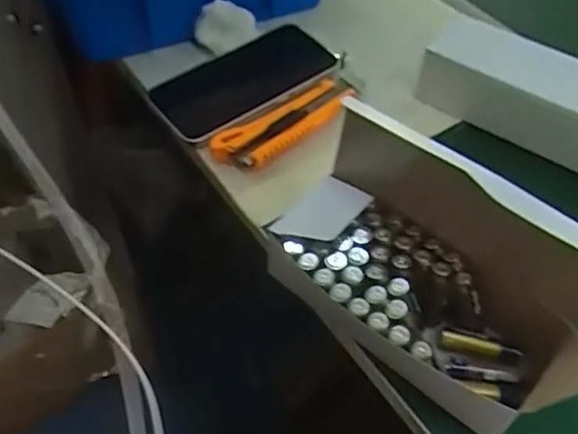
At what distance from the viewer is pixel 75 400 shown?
1.767 ft

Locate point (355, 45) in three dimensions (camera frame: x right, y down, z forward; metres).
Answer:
(0.059, -0.154, 0.522)

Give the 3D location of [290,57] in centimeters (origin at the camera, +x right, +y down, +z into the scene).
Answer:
(0.2, -15.3, 56.2)

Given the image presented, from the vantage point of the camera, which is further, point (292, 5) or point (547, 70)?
point (547, 70)

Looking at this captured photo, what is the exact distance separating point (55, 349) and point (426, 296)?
0.35 metres

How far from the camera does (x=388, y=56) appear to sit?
1.774ft

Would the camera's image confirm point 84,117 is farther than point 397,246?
Yes

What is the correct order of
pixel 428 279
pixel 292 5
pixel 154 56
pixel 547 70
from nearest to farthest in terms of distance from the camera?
1. pixel 428 279
2. pixel 154 56
3. pixel 292 5
4. pixel 547 70

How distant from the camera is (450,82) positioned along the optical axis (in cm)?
46.8

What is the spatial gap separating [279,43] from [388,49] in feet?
0.33

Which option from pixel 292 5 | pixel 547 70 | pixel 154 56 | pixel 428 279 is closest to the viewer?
pixel 428 279

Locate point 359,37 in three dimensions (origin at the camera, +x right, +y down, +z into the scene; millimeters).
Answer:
(64, -161, 526)

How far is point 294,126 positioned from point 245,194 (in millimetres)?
66

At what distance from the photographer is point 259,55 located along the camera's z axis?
53.3 centimetres

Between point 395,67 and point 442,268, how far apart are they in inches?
10.02

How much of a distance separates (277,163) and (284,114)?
0.04 metres

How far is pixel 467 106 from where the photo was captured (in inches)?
18.54

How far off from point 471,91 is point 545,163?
84mm

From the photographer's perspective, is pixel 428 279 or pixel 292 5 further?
pixel 292 5

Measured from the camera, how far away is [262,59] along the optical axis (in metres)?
0.54

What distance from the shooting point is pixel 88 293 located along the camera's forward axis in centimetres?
53.6

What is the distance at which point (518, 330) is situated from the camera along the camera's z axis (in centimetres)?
35.8

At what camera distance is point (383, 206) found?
36.5 cm
